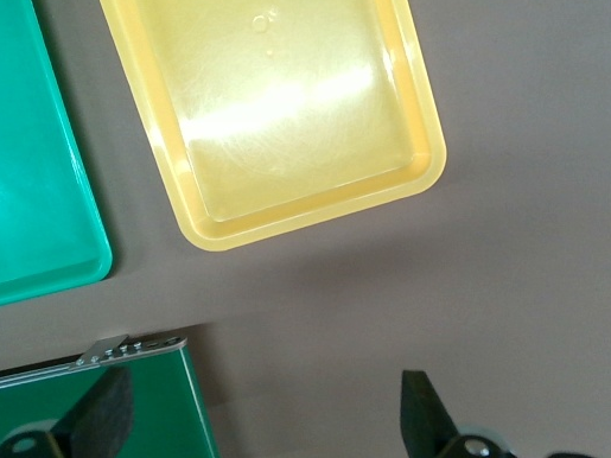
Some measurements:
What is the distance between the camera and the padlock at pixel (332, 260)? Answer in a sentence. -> There isn't a padlock in this view.
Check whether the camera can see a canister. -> no
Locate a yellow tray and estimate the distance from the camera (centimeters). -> (275, 81), 44.3 cm
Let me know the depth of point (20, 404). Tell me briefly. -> 44.1 cm or so.
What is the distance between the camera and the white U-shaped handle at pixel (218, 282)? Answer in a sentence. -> I don't see any white U-shaped handle in this image.
